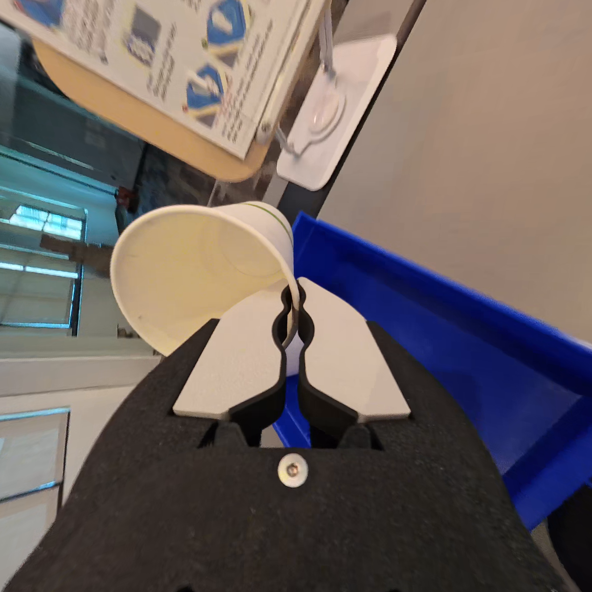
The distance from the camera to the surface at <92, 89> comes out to 25.8 cm.
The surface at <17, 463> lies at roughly 198.0 cm from the camera.
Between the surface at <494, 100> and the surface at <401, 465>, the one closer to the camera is the surface at <401, 465>.
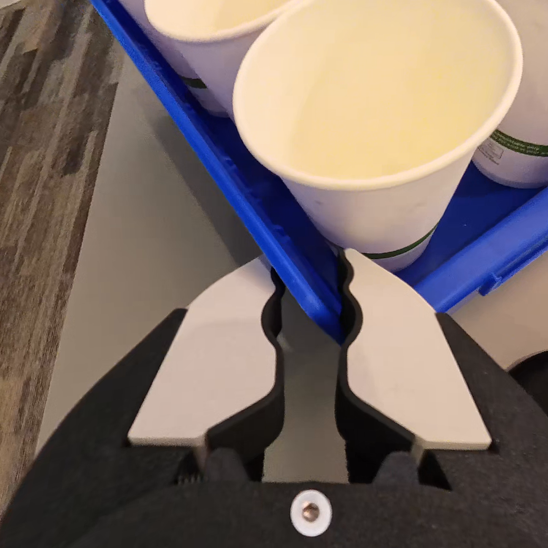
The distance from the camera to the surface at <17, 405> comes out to 118.3 cm.
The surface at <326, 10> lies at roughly 11.6 cm from the camera.
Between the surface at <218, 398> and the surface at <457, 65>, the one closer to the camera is the surface at <218, 398>.
